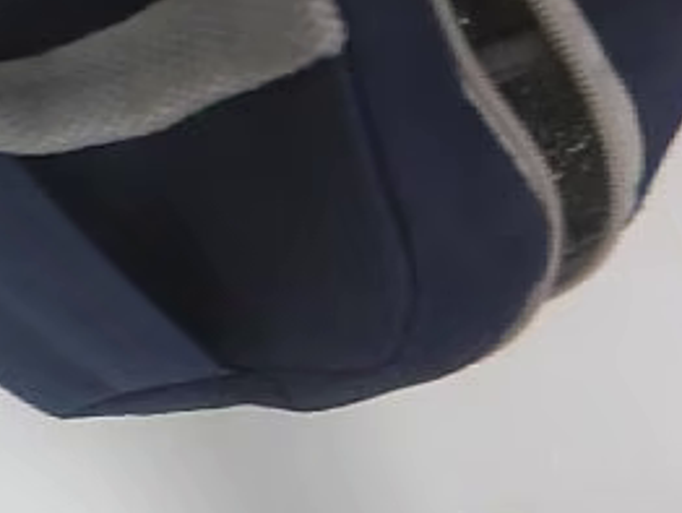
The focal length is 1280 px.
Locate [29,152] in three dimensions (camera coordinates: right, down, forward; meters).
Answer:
(-0.049, -0.017, 0.199)

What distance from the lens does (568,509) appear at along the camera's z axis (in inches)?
17.53

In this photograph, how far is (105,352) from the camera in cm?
27.4

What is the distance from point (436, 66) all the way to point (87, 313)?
0.384ft

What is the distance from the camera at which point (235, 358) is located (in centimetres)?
24.0

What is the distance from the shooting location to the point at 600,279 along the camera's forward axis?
1.475ft

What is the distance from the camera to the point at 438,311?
18.8 cm

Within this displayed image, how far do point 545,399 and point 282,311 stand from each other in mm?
245

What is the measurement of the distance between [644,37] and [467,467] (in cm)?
21.1

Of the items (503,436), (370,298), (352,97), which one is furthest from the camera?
(503,436)

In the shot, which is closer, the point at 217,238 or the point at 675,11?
the point at 217,238

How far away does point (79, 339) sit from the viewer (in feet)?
0.906

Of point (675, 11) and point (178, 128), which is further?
point (675, 11)

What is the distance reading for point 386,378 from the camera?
0.204 m

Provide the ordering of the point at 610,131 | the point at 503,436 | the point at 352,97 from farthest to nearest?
1. the point at 503,436
2. the point at 610,131
3. the point at 352,97

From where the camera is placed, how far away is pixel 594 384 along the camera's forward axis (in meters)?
0.450

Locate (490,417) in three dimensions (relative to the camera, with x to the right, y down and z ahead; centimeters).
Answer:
(4.8, 5.3, 43.0)

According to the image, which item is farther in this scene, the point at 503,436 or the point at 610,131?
the point at 503,436

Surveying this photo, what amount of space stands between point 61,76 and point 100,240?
4.7cm

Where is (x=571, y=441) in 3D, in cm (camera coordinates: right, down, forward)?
(7.6, 6.2, 44.5)

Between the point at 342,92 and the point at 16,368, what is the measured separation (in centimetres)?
18.6

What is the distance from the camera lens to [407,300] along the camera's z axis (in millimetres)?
181

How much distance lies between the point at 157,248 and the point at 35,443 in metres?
0.155
